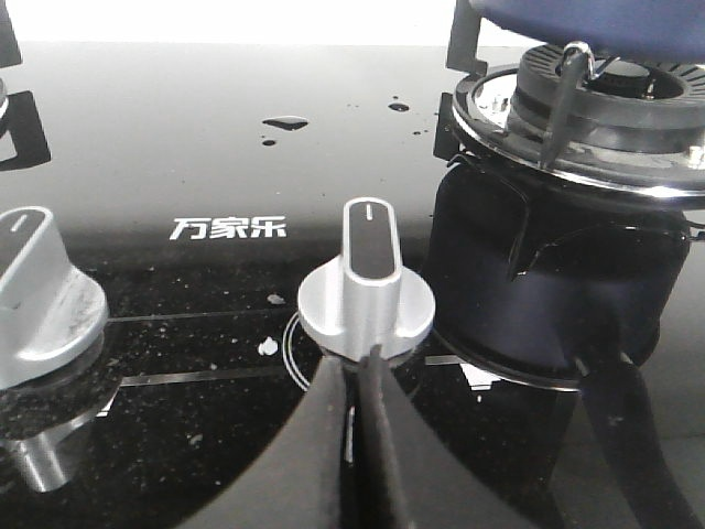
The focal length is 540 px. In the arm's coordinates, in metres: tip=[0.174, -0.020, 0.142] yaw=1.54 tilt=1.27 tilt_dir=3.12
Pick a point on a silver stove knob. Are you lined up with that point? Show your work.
Silver stove knob: pixel (366, 291)
Where the gripper would land if lowered straight down: (349, 488)
Offset right in the picture ~ 0.003 m
Offset up in the picture ~ 0.031 m
Picture right, in the arm's axes = (cos(yaw), sin(yaw)) = (cos(1.54), sin(1.54)) = (0.031, 1.000)
Picture up, in the arm's axes = (-sin(yaw), cos(yaw)) = (-1.000, 0.031)
Move = offset right * picture right + offset up * picture up = 0.003 * (0.031, 1.000) + 0.031 * (-1.000, 0.031) = (-0.031, 0.004) m
Goal = tip + move = (0.174, -0.020) + (-0.031, 0.004) = (0.143, -0.016) m
Distance to move = sqrt((-0.031)**2 + 0.004**2) = 0.031 m
Lined up (within 0.02 m)? 0.031 >= 0.02, so no
